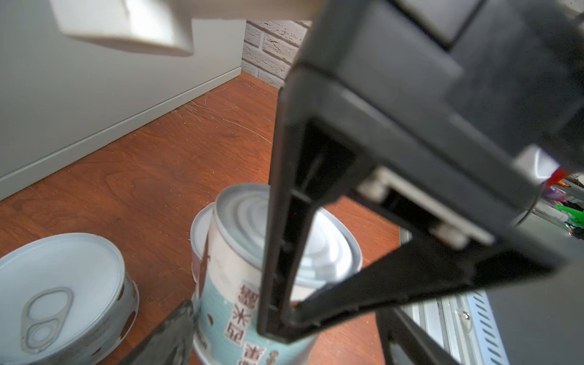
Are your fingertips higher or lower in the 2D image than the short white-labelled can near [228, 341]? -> Higher
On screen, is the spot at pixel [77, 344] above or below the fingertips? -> Below
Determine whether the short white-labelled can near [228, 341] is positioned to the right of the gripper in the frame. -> No
